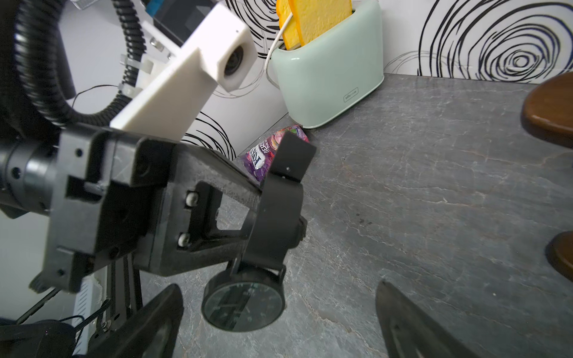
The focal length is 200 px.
The gripper's vertical error to the dial @ (243, 305), expressed in its own frame, is 0.6 cm down.
To bring the tool in line with the dial @ (243, 305), nudge it left.
In the plane perpendicular to the gripper's axis, the tool must move to align with the strap @ (277, 214) by 0.2 cm to the left and 3.1 cm up.
